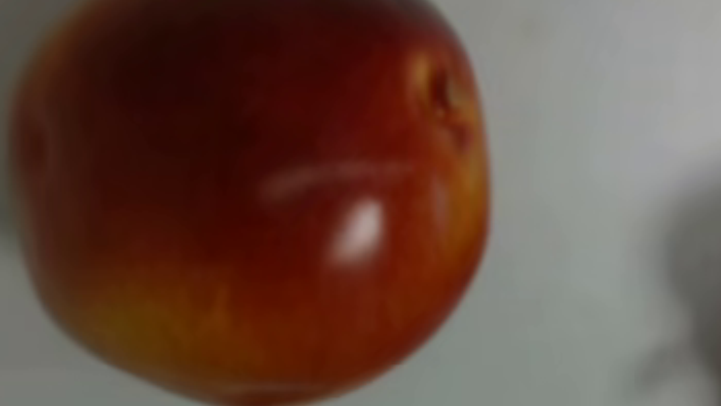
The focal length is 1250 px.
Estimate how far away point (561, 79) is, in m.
0.240
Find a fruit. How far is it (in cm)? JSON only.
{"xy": [250, 134], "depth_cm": 15.6}
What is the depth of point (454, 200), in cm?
16.1
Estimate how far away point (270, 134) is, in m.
0.155
